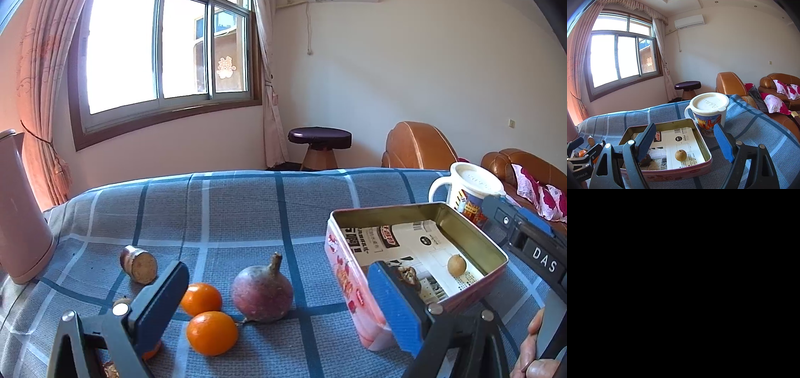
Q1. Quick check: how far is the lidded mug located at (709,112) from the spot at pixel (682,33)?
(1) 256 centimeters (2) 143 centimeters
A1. 1

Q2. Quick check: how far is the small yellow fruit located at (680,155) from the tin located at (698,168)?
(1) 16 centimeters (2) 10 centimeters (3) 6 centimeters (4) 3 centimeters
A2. 3

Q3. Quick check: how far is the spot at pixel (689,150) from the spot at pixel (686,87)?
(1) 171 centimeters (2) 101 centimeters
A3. 1

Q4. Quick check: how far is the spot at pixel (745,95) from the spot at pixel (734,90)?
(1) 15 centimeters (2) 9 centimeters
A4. 1

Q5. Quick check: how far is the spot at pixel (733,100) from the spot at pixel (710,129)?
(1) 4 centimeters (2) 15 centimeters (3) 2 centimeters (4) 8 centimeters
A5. 2

